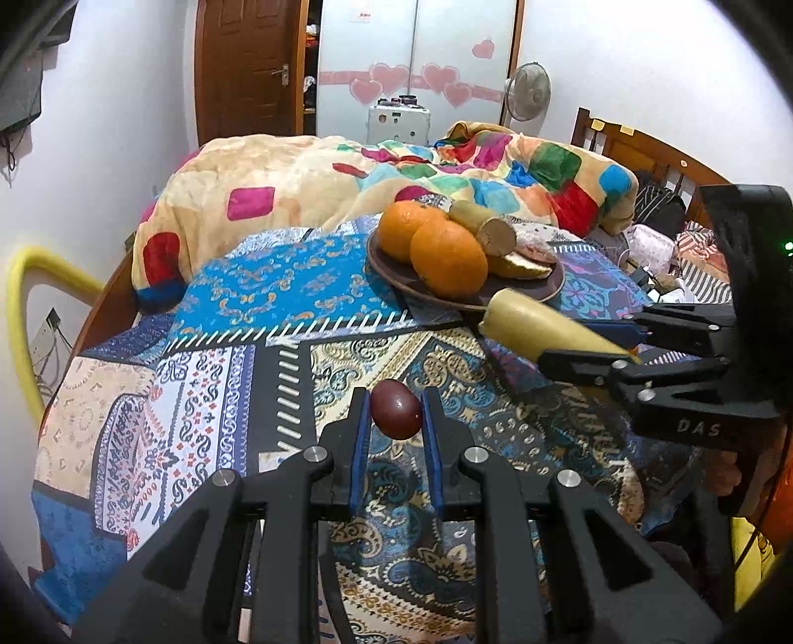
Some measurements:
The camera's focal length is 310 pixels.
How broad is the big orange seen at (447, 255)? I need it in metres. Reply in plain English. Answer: The estimated width of the big orange seen at (447, 255) is 0.048 metres.
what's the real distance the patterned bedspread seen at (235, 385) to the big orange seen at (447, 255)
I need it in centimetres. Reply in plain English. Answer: The 3D distance between the patterned bedspread seen at (235, 385) and the big orange seen at (447, 255) comes to 16.5 centimetres.
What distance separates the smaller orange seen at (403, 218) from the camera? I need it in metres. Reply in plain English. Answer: The range from the camera to the smaller orange seen at (403, 218) is 0.249 metres.
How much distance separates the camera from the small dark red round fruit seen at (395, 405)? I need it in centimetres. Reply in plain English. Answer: The small dark red round fruit seen at (395, 405) appears at a camera distance of 11.1 centimetres.
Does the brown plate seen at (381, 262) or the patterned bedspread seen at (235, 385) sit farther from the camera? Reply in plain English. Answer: As for the brown plate seen at (381, 262) and the patterned bedspread seen at (235, 385), the farther away is the brown plate.
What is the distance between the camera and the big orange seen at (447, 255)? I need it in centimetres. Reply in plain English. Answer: Seen from the camera, the big orange seen at (447, 255) lies at a depth of 20.3 centimetres.
